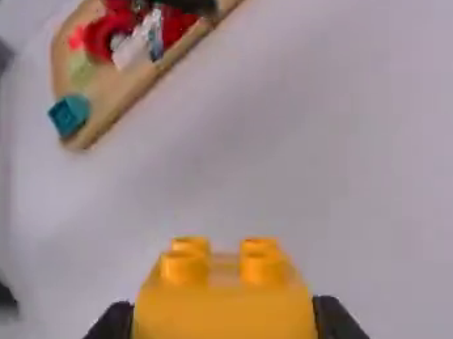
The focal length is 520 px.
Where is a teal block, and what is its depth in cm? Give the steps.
Position in the image: (68, 115)
Edges: (55, 128), (85, 98)
Size in the image = sqrt((85 - 55)^2 + (128 - 98)^2) = 42 px
Physical size ≈ 4.3 cm
Depth = focal length * physical size / size in the image = 520 * 4.3 / 42 = 53.2 cm
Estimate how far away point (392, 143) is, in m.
0.287
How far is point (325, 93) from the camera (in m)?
0.340
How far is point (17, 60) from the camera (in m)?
0.796
